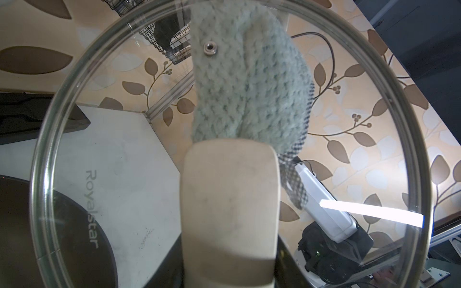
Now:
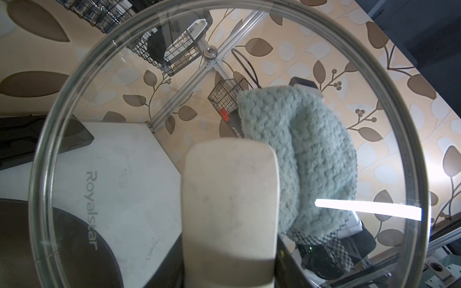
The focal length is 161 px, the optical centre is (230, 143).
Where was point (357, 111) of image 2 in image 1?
[354, 115]
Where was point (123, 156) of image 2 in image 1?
[119, 144]
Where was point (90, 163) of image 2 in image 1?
[85, 148]
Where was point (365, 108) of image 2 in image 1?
[361, 113]
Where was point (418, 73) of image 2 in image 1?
[413, 83]
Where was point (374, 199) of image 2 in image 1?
[365, 202]
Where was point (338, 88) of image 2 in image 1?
[337, 92]
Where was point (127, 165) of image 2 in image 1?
[123, 154]
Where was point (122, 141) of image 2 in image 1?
[118, 128]
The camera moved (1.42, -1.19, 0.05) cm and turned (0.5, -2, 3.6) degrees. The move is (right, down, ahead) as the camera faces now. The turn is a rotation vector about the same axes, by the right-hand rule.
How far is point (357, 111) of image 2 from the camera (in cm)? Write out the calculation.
Match in image 1: (354, 115)
Lens distortion: small
Corrected for the turn = (354, 115) rotated by (-0.5, 2, -3.6) degrees = (361, 108)
Disparity in x = 361 - 357 = 4 px, too small to triangulate
Depth ≈ 61.3 cm
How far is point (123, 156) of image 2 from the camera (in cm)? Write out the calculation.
Match in image 1: (119, 144)
Lens distortion: small
Corrected for the turn = (119, 144) rotated by (-0.5, 2, -3.6) degrees = (127, 152)
Disparity in x = 127 - 123 = 4 px, too small to triangulate
Depth ≈ 52.7 cm
